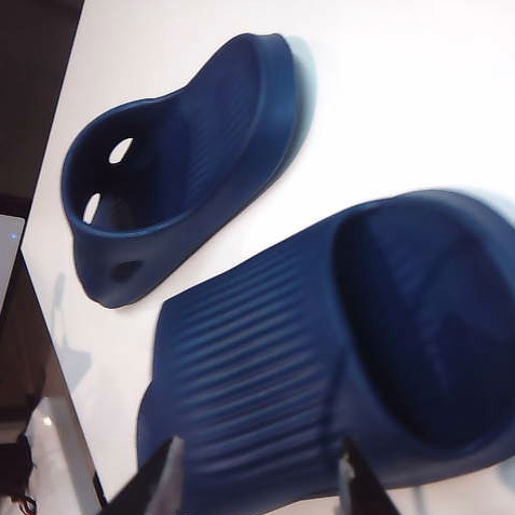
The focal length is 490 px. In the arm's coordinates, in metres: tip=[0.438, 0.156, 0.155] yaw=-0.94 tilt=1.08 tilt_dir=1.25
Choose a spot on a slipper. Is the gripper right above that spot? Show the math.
Slipper: pixel (398, 328)
Spot straight below the gripper: (486, 430)
Gap right in the picture ~ -0.032 m
Gap up in the picture ~ 0.033 m
Picture right, in the arm's axes = (cos(yaw), sin(yaw)) = (cos(-0.94), sin(-0.94)) = (0.590, -0.808)
Picture up, in the arm's axes = (-sin(yaw), cos(yaw)) = (0.808, 0.590)
Move = gap right * picture right + gap up * picture up = -0.032 * (0.590, -0.808) + 0.033 * (0.808, 0.590) = (0.008, 0.045) m
Goal = tip + move = (0.438, 0.156) + (0.008, 0.045) = (0.446, 0.201) m
Length of the move = sqrt(0.008**2 + 0.045**2) = 0.046 m
Lined up (within 0.02 m)? 0.046 >= 0.02, so no
